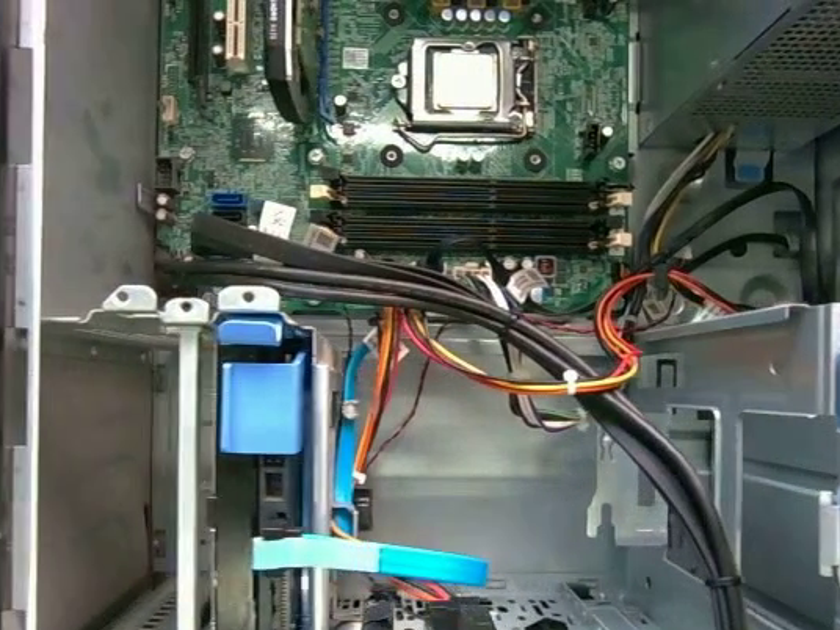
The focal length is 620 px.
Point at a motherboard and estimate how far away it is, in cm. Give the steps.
Pixel: (442, 133)
Opposite edges: (159, 155), (629, 155)
Span in the image = 629 − 159 = 470 px
Actual span ≈ 24.4 cm
Distance from the camera = focal length × actual span / span in the image = 620 × 24.4 / 470 = 32.2 cm
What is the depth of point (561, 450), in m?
0.339
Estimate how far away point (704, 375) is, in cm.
25.0
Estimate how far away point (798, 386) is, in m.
0.192
